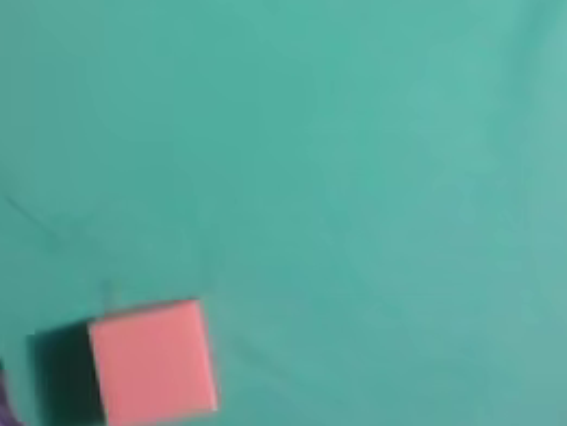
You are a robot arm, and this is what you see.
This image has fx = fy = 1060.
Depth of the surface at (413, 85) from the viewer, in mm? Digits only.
331
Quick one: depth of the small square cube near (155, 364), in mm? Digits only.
289
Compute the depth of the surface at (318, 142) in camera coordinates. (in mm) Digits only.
330
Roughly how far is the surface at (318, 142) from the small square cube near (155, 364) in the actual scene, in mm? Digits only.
86
